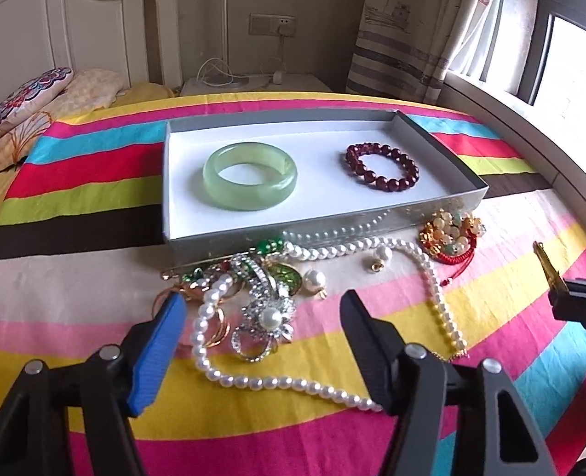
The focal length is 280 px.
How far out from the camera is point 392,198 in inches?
9.72

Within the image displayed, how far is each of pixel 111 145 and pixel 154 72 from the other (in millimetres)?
803

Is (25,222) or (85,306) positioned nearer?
(85,306)

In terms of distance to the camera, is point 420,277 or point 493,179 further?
point 493,179

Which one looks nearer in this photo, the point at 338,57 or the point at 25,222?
the point at 25,222

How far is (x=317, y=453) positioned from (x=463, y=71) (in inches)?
35.49

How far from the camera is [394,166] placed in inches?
11.28

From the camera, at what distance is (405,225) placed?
0.22 m

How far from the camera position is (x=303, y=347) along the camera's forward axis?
0.15 meters

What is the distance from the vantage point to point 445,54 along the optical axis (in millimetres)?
502

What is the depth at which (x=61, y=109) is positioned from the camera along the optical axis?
20.79 inches

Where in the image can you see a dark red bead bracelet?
(384, 166)

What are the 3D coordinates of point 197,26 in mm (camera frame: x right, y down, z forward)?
(-325, -760, 768)

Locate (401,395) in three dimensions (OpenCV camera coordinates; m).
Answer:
(0.031, 0.044, 0.067)

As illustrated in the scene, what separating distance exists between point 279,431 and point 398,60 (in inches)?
36.45

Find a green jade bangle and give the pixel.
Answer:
(250, 175)

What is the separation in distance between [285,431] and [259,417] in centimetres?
1.5

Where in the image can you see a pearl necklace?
(264, 382)

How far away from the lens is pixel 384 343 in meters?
0.08

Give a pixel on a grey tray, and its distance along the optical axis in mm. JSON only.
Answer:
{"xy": [439, 203], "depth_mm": 211}

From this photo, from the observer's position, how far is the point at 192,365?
0.437 ft
